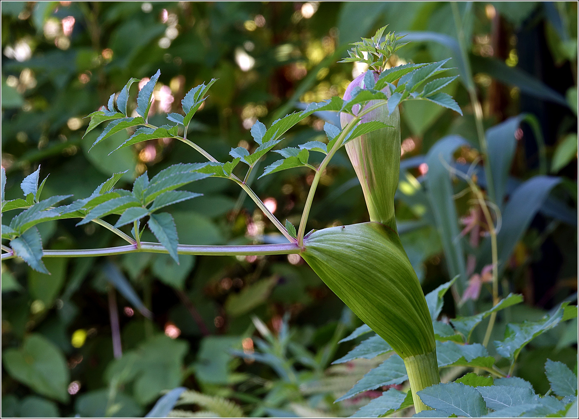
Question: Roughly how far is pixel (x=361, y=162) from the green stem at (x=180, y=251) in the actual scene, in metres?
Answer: 0.111

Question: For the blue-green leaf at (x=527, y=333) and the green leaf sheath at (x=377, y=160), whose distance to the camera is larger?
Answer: blue-green leaf

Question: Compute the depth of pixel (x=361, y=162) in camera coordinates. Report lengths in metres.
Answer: 0.365

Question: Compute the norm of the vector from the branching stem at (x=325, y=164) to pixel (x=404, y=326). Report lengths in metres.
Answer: 0.097

